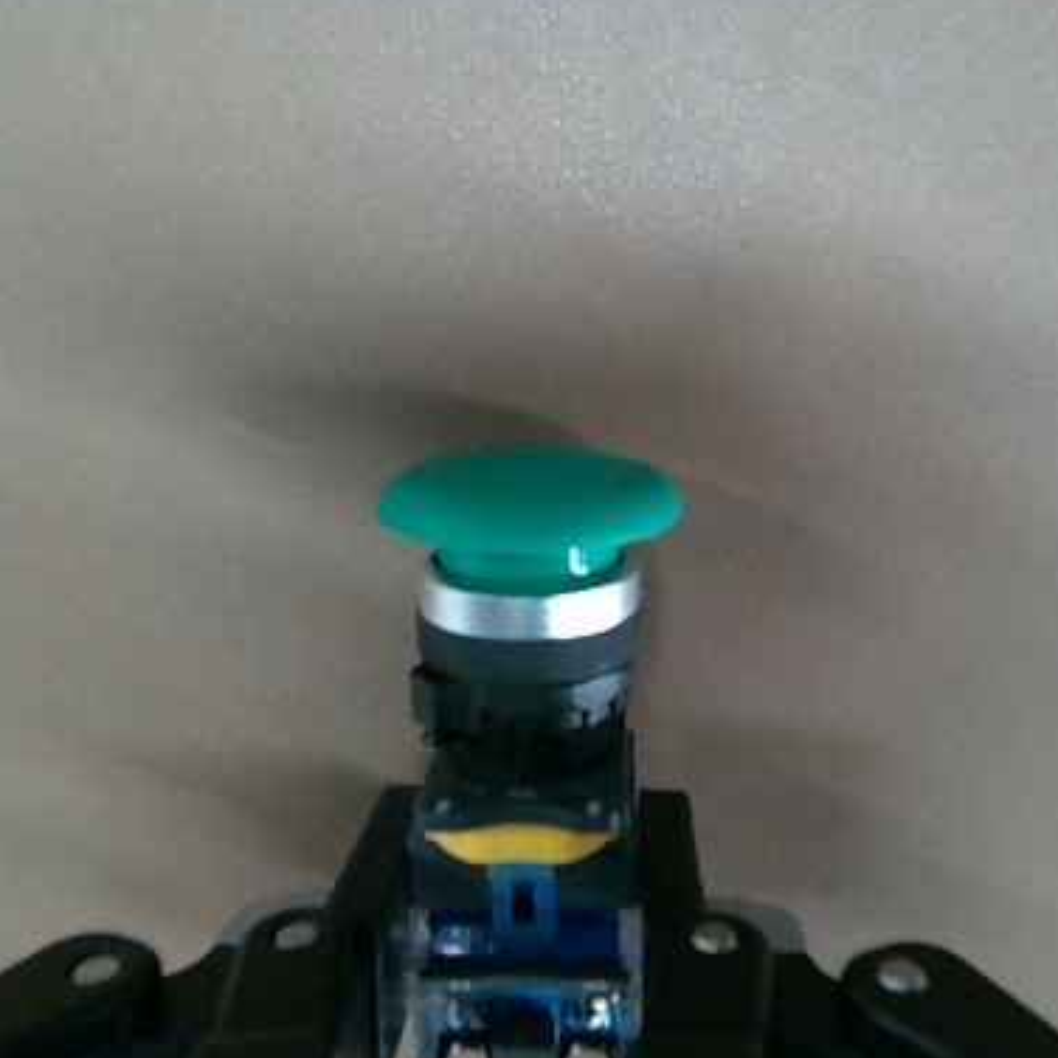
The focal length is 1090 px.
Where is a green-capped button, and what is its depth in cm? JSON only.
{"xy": [521, 521], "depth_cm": 13.3}
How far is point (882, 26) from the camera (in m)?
0.146
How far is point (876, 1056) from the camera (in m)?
0.103
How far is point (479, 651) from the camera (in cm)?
13.4
